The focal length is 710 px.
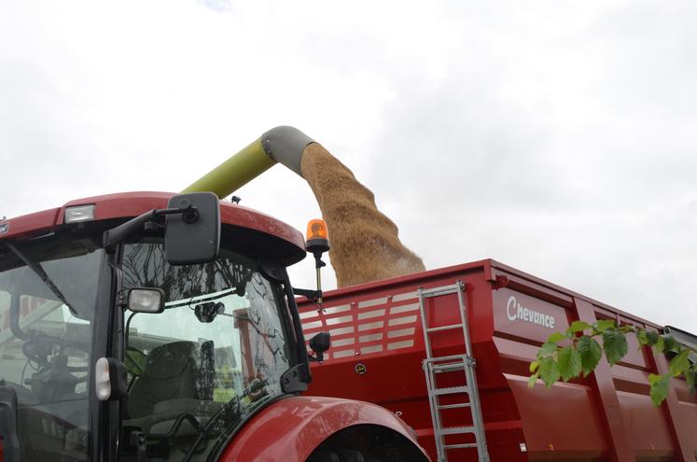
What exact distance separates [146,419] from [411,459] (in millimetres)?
1107

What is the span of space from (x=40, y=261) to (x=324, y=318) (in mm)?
2230

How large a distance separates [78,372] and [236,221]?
76 cm

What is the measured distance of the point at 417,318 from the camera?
4.04 meters

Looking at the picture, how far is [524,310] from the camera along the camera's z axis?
4203 millimetres

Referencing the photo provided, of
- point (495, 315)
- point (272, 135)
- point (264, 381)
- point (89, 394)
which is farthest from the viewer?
point (272, 135)

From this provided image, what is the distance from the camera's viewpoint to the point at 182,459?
2.25m

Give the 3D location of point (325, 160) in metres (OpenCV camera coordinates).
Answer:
(-0.22, -0.66, 6.59)

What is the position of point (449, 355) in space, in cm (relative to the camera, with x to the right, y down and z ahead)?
(55, 68, 388)

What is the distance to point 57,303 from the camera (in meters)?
2.26

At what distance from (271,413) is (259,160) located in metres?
4.98

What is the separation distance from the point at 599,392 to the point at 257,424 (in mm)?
2868

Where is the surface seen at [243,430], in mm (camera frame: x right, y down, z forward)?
(-353, 675, 2387)

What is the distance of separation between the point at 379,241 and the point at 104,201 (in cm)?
382

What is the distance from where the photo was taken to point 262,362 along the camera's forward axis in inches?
104

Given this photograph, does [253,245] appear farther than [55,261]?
Yes

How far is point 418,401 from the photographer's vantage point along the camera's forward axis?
4.04 meters

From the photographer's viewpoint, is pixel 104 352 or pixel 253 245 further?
pixel 253 245

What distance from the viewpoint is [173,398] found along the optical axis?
2.27 m

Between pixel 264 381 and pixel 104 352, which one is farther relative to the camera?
pixel 264 381

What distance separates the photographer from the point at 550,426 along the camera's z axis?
392cm

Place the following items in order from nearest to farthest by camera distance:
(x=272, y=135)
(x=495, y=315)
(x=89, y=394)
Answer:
(x=89, y=394) < (x=495, y=315) < (x=272, y=135)

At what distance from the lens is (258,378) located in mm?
2584
